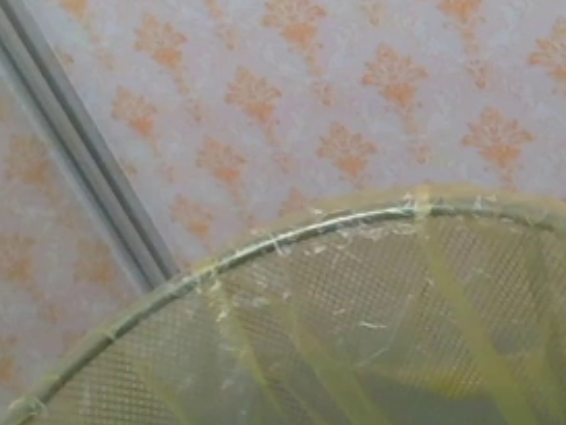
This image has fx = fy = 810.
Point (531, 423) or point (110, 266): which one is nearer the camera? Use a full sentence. Of point (531, 423) and point (110, 266), the camera is closer to point (531, 423).
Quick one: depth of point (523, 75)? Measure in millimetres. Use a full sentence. The camera sees point (523, 75) at a depth of 579 mm.
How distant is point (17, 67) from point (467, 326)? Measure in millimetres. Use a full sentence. The Euclidean distance from point (467, 326) to point (17, 67) measures 589 mm.
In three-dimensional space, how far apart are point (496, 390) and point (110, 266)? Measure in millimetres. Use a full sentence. The 3D distance between point (496, 390) and point (110, 266) comes to 608 mm.
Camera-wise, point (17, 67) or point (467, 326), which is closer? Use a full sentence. Looking at point (17, 67) and point (467, 326), the camera sits closer to point (467, 326).
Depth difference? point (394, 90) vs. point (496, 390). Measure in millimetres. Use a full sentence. Seen from the camera, point (394, 90) lies further off than point (496, 390) by about 287 mm.
